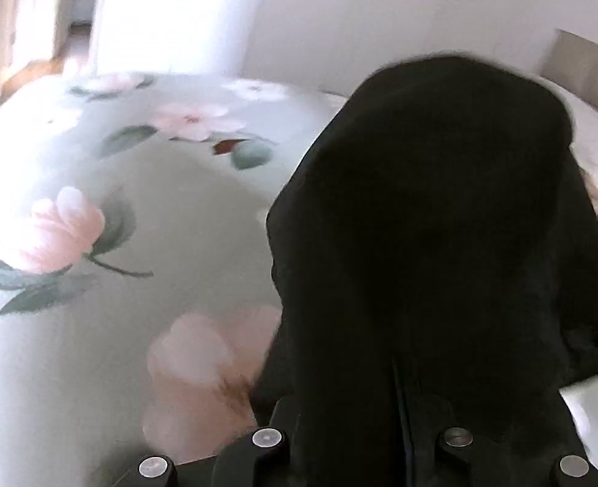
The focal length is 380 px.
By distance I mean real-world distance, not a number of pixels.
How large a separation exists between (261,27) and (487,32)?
1260mm

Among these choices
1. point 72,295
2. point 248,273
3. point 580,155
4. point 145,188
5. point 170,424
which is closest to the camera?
point 170,424

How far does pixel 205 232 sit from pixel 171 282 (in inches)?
3.97

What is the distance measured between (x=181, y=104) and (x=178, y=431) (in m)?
0.735

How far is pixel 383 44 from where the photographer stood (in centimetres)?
169.7

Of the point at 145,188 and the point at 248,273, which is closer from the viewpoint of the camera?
the point at 248,273

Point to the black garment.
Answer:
(435, 228)

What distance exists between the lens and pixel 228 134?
74.0 cm

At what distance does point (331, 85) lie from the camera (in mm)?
1804

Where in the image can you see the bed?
[38,326]

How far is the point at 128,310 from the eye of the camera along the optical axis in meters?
0.368

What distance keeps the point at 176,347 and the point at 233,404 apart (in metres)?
0.081

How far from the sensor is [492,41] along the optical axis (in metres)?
1.758

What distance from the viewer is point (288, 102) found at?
99.1cm

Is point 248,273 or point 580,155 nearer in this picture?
point 248,273

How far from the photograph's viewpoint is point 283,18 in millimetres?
1522

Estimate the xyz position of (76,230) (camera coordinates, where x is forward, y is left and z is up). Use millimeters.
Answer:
(436, 296, 21)

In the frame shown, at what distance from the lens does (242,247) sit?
1.601 feet

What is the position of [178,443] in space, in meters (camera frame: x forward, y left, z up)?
(0.275, 0.108, -0.163)
